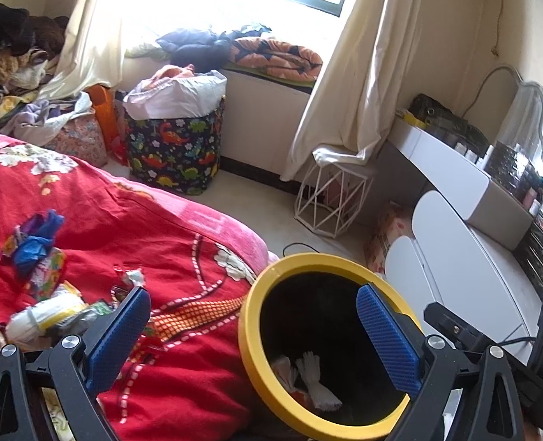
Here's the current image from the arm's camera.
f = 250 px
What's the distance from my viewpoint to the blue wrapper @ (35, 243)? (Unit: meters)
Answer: around 0.185 m
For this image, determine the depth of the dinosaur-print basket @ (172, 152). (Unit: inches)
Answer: around 43.0 in
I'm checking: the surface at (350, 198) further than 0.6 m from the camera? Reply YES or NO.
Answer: YES
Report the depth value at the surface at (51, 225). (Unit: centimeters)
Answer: around 21.2 cm
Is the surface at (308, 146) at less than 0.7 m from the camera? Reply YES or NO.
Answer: NO
